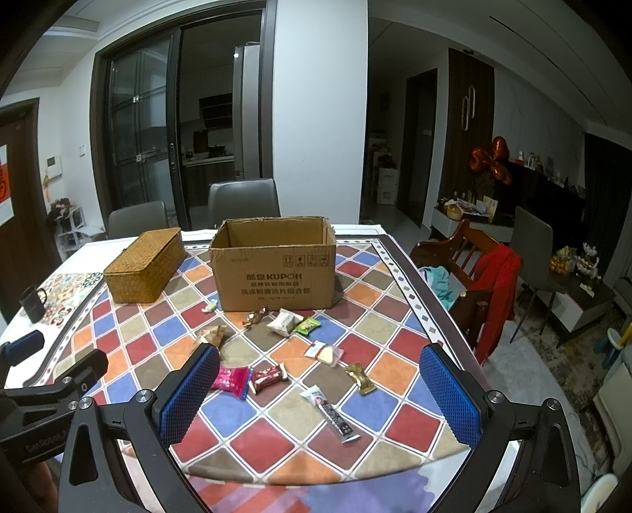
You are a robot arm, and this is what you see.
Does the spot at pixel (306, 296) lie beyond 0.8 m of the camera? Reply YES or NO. NO
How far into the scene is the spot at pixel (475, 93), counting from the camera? about 1.68 m
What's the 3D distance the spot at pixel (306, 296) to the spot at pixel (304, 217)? about 0.18 m
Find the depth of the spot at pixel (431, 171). about 2.49 m
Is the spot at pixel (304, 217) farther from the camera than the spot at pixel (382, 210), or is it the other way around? the spot at pixel (382, 210)
